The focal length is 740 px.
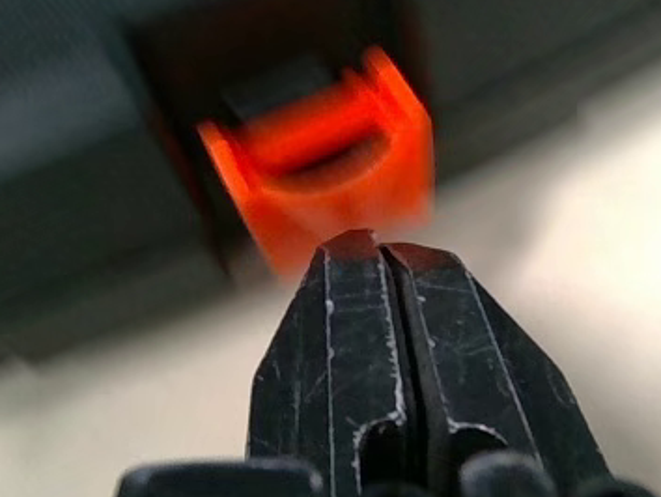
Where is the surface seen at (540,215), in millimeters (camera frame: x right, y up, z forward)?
(38, 6, 132)

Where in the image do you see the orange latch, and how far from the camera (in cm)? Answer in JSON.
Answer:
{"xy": [322, 161], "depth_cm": 10.8}

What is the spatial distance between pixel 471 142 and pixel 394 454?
3.01 inches

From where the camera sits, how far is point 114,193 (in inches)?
3.97

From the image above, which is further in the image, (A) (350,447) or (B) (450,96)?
(B) (450,96)

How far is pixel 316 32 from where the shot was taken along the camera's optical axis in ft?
0.347

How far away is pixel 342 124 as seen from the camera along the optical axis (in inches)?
4.12

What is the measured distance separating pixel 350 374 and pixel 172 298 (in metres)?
0.061

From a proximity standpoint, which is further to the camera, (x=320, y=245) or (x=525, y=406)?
(x=320, y=245)

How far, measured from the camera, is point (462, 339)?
0.075 metres

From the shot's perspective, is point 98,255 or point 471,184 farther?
point 471,184

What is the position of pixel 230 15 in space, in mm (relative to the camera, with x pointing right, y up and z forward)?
(-14, 32, 100)

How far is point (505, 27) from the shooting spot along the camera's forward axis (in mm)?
112

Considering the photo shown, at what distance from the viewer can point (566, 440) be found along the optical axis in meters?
0.065

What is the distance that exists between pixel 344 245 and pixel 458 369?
4.2cm

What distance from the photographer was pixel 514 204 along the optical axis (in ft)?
0.439

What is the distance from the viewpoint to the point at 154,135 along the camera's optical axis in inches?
3.78

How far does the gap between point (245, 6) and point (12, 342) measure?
0.221 feet
